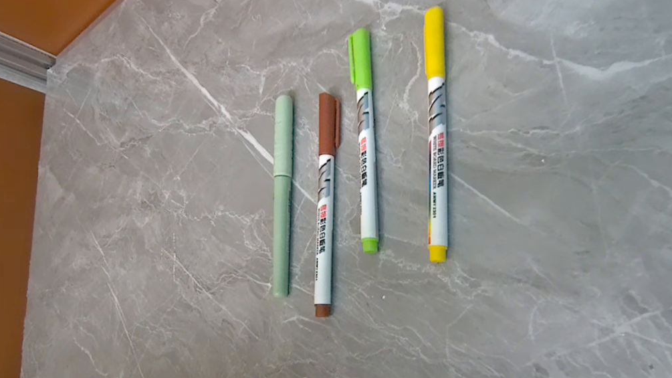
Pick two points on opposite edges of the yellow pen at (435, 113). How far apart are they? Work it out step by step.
True span ≈ 14.2 cm
Opposite edges: (433, 7), (439, 261)
Apparent span = √((439 − 433)² + (261 − 7)²) = 254 px
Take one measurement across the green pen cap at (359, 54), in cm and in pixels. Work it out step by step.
True span ≈ 3.9 cm
Opposite edges: (358, 29), (361, 89)
Apparent span = √((361 − 358)² + (89 − 29)²) = 60 px
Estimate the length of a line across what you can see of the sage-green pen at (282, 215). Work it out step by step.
True span ≈ 13.8 cm
Opposite edges: (281, 296), (284, 94)
Apparent span = √((284 − 281)² + (296 − 94)²) = 202 px
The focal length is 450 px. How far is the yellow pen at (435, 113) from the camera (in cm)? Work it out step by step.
Depth = focal length × true span ÷ apparent span = 450 × 14.2 ÷ 254 = 25.2 cm
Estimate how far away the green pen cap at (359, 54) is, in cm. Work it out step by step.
Depth = focal length × true span ÷ apparent span = 450 × 3.9 ÷ 60 = 29.2 cm
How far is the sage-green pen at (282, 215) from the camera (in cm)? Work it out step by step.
Depth = focal length × true span ÷ apparent span = 450 × 13.8 ÷ 202 = 30.7 cm
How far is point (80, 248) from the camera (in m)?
0.500
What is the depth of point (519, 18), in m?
0.249
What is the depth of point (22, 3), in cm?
57.9
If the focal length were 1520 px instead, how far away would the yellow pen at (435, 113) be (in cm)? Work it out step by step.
Depth = focal length × true span ÷ apparent span = 1520 × 14.2 ÷ 254 = 85.0 cm
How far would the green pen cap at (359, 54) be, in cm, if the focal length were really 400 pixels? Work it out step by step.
Depth = focal length × true span ÷ apparent span = 400 × 3.9 ÷ 60 = 26.0 cm
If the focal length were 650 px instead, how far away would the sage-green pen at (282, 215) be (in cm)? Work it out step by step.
Depth = focal length × true span ÷ apparent span = 650 × 13.8 ÷ 202 = 44.4 cm
